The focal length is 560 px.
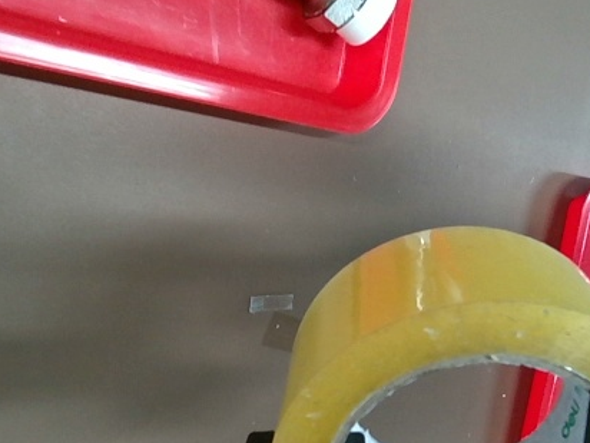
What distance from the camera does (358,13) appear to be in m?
0.310

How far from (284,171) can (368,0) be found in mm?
111

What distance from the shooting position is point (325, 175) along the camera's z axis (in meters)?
0.371

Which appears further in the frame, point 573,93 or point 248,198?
point 573,93

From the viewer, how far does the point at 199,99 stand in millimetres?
294

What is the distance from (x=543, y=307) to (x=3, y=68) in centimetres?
26.1

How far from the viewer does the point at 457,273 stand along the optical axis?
0.129 metres

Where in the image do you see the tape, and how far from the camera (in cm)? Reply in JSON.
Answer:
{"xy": [480, 304], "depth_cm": 11.6}

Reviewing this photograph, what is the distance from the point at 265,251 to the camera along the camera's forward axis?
0.358 meters

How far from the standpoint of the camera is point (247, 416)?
14.62 inches

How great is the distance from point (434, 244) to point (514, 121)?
1.170 ft

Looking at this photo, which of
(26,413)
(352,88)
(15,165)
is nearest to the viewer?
(15,165)

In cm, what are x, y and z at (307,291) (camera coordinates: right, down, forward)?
(0.9, 4.8, 38.0)

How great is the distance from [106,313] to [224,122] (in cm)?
12.6

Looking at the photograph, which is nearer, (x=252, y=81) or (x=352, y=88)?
(x=252, y=81)

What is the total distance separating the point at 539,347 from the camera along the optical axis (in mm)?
118

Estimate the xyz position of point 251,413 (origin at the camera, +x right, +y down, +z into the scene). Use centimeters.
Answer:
(-2.9, 13.0, 37.2)

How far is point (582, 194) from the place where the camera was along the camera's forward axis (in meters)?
0.527
